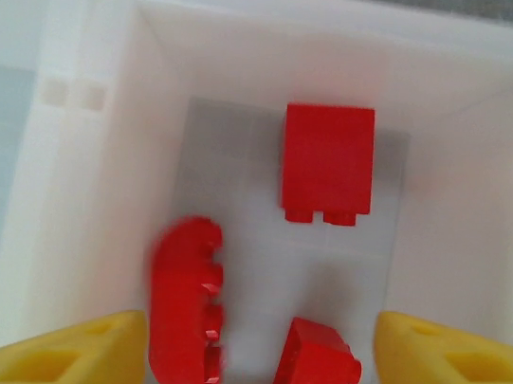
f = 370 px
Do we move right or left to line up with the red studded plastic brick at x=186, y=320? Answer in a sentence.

The red studded plastic brick at x=186, y=320 lies to the gripper's left.

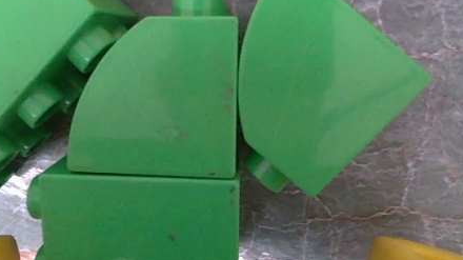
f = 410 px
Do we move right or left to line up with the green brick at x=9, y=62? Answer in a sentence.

The green brick at x=9, y=62 lies to the gripper's left.

